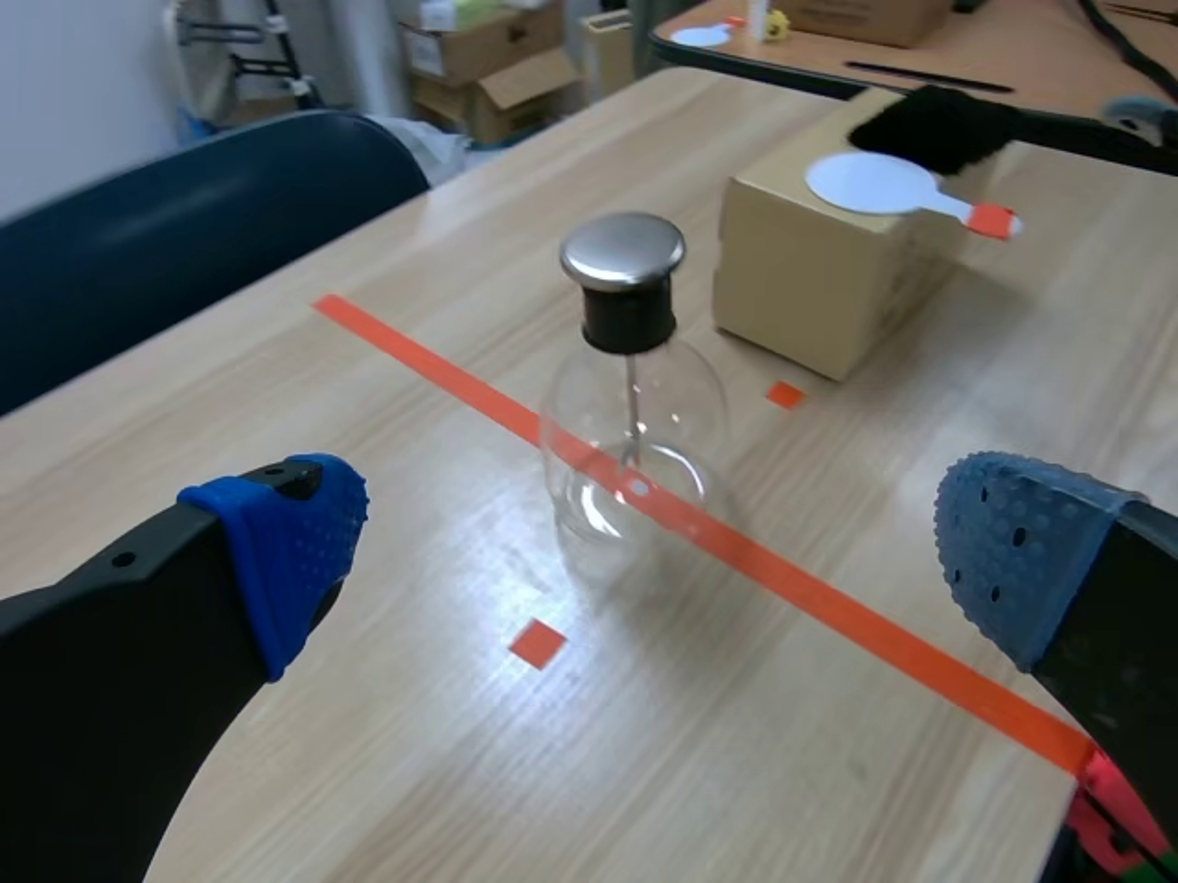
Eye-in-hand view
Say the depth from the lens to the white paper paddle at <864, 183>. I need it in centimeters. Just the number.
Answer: 40.0
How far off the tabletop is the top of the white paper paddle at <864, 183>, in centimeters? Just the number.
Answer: 10.5
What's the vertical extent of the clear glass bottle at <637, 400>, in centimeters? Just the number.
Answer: 15.4
